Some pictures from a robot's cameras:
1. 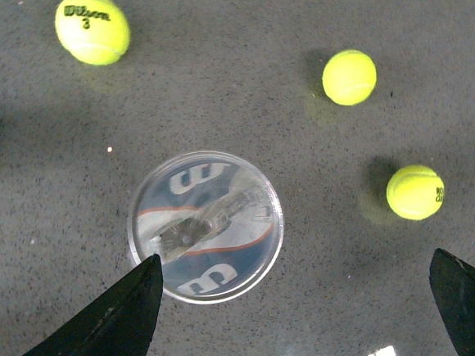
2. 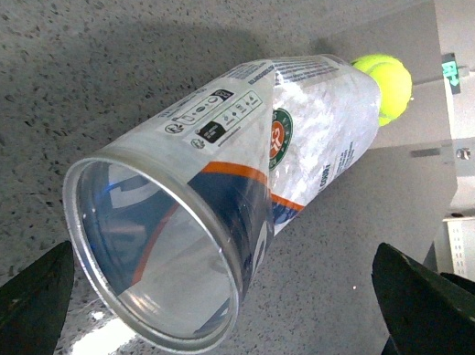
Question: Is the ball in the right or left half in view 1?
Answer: Left

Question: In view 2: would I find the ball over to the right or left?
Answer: Right

